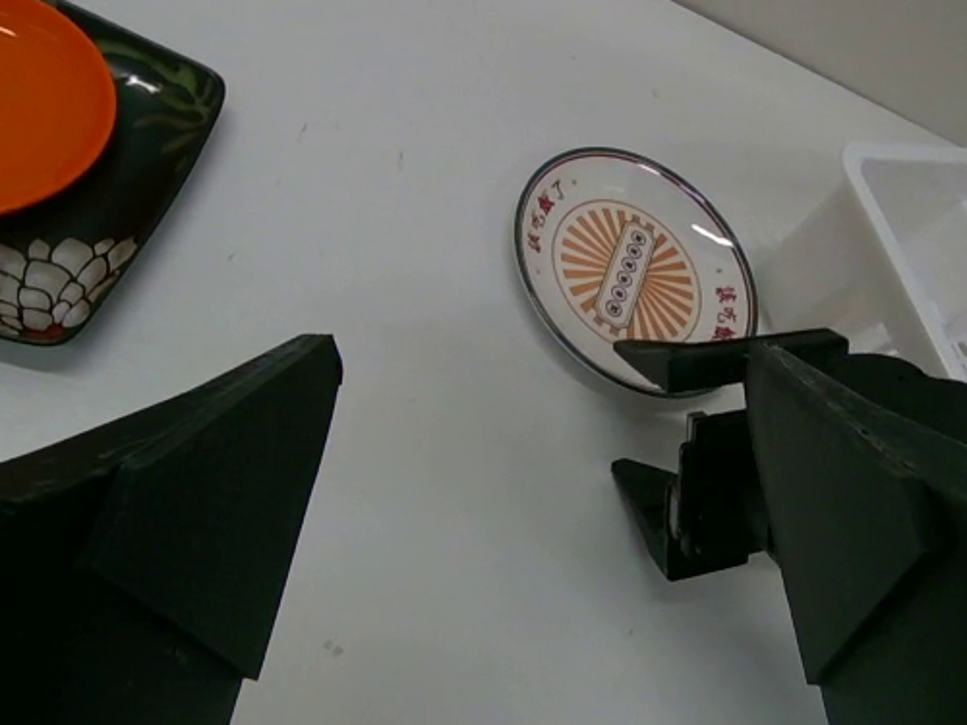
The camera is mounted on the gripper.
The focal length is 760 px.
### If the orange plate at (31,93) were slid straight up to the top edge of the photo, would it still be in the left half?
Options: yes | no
yes

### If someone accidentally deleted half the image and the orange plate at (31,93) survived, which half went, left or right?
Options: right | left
right

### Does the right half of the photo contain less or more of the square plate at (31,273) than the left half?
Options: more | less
less

